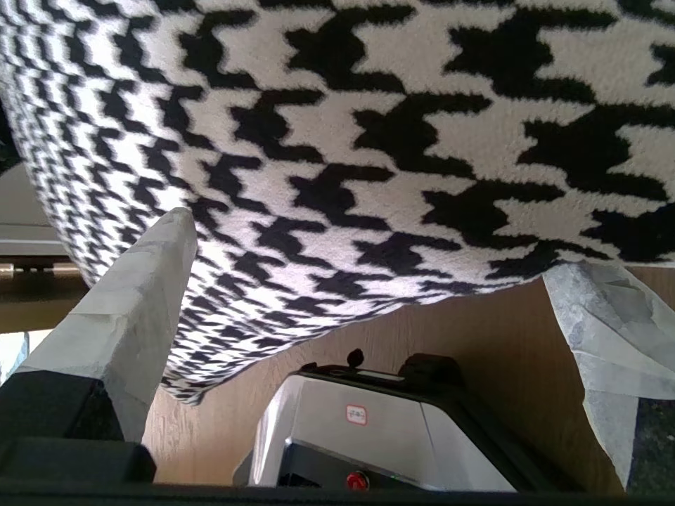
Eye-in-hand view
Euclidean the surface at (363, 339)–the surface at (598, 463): 42.8 centimeters.
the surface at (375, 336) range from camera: 88.0 centimeters.
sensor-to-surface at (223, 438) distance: 120.5 centimeters.
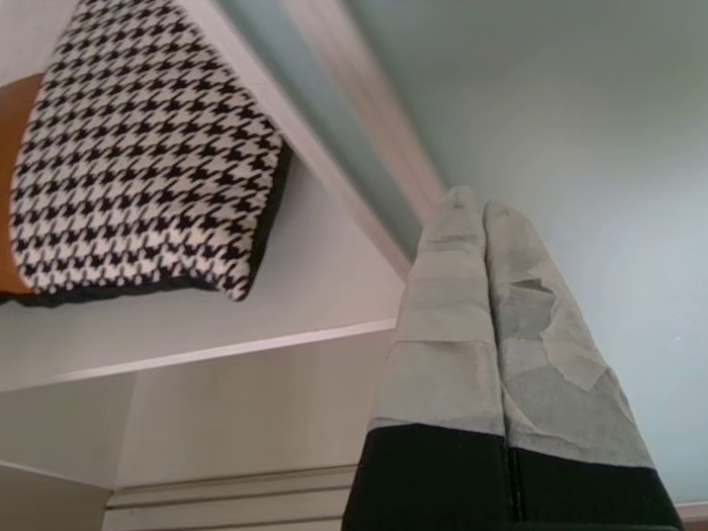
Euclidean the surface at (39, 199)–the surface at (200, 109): 15.9 centimeters.
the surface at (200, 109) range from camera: 54.6 centimeters.
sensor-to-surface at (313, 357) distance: 107.2 centimeters.
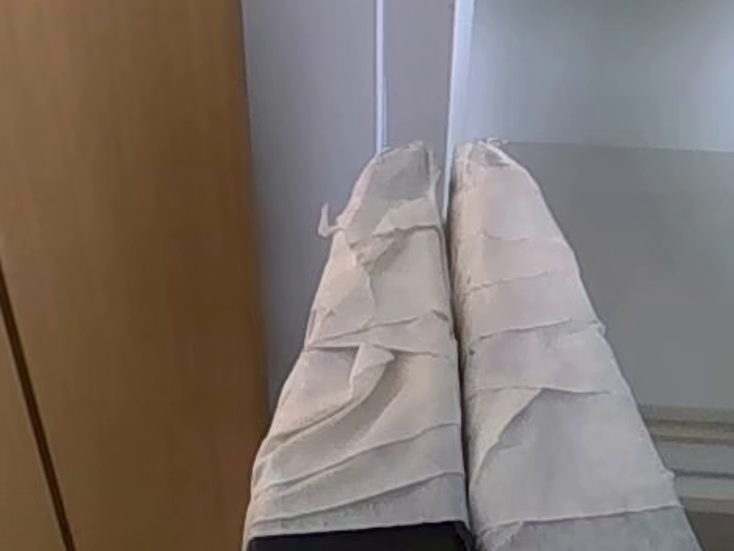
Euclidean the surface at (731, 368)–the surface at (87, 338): 70.3 centimeters.
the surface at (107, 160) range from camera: 60.0 centimeters.
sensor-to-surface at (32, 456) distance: 77.5 centimeters.
